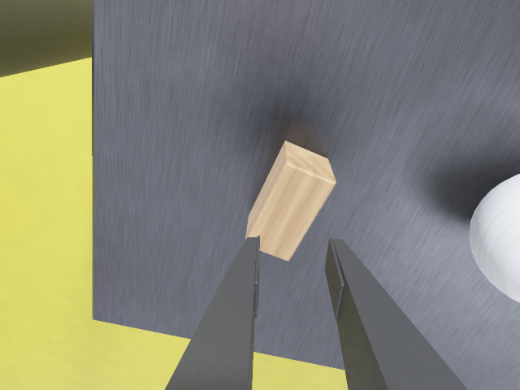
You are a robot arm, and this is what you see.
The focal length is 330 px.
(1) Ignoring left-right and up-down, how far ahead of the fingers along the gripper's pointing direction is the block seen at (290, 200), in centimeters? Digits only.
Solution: 2.0
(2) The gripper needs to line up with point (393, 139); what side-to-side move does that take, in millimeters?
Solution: right 45
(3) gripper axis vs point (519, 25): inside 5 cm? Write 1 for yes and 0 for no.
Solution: 0
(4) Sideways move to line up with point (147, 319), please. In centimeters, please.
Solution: left 8.3
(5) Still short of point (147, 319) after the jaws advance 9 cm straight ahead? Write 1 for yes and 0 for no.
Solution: 0
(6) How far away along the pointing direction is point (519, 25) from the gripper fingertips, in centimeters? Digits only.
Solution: 4.6
